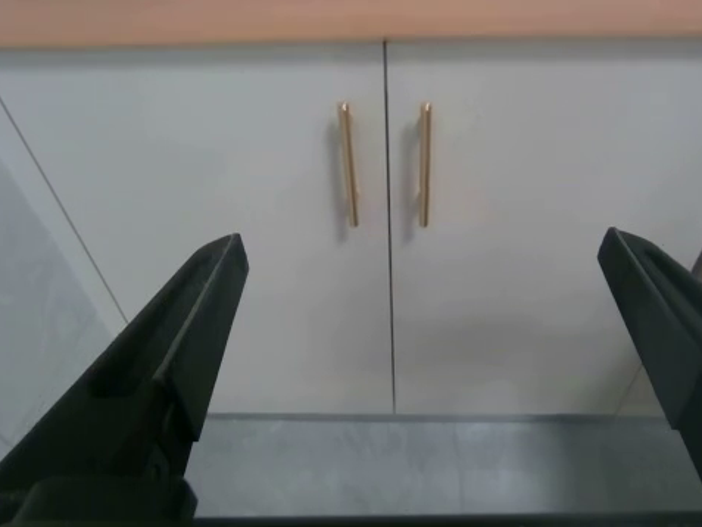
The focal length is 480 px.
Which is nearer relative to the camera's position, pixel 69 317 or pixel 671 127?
pixel 671 127

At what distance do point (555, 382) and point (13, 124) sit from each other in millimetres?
820

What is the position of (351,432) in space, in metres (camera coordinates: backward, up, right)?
(-0.938, -0.335, 0.000)

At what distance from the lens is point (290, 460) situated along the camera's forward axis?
2.989 feet

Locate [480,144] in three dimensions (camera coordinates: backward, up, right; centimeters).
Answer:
(-49.3, 12.5, 13.6)

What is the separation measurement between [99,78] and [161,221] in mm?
176

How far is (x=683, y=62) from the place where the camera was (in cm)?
41.6

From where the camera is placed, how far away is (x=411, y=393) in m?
0.818

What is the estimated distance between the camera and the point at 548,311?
0.661 metres

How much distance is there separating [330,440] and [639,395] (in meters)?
0.576

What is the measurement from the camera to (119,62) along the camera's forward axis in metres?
0.464

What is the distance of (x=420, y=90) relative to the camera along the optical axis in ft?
1.499

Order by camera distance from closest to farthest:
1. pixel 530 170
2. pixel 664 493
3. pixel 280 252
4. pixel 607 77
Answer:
1. pixel 607 77
2. pixel 530 170
3. pixel 280 252
4. pixel 664 493

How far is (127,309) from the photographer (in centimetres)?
71.7

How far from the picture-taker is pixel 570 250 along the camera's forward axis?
0.584m

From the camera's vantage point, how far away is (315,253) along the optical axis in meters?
0.616

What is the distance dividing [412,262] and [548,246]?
17.2 centimetres

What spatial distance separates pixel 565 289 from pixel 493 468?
1.402ft

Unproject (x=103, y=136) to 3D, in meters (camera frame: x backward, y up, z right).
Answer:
(-0.521, 0.134, -0.260)

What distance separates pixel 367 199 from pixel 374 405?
0.442 metres

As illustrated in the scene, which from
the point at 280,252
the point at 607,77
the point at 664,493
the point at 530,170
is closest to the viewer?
the point at 607,77

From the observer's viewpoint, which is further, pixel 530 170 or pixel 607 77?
pixel 530 170

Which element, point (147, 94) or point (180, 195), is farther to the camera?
point (180, 195)
